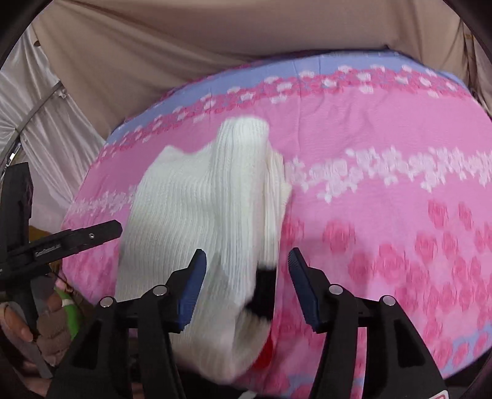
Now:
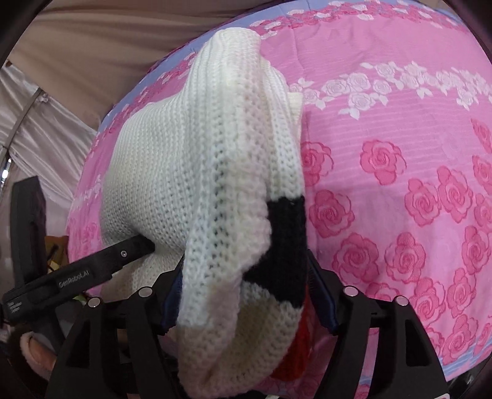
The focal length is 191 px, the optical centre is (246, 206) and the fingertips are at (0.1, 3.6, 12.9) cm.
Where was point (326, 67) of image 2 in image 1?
[317, 150]
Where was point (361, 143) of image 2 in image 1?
[326, 223]
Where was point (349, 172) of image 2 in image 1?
[313, 244]
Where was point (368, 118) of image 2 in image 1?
[337, 203]
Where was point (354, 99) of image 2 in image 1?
[331, 185]
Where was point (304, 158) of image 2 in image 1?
[284, 230]
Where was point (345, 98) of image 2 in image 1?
[324, 183]
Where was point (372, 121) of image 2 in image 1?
[340, 206]
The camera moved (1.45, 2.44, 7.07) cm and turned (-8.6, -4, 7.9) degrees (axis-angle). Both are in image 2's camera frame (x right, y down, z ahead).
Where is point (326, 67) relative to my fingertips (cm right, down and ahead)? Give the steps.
Same point in image 1: (317, 150)
Lens distortion: too large to triangulate
Estimated depth ≈ 15.5 cm
Right of the camera ≈ 8.7 cm
Down from the camera ≈ -15.5 cm
From the fingertips = (right, down, depth) − fingertips = (8.7, -15.5, 15.5) − (0.1, 3.6, 12.9) = (8.6, -19.1, 2.6) cm
Between the fingers? no
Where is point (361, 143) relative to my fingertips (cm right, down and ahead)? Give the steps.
Same point in image 1: (326, 223)
Lens distortion: too large to triangulate
Estimated depth ≈ 12.0 cm
Right of the camera ≈ 8.7 cm
Down from the camera ≈ -4.8 cm
From the fingertips = (right, down, depth) − fingertips = (8.7, -4.8, 12.0) − (0.1, 3.6, 12.9) = (8.6, -8.4, -0.9) cm
Between the fingers? no
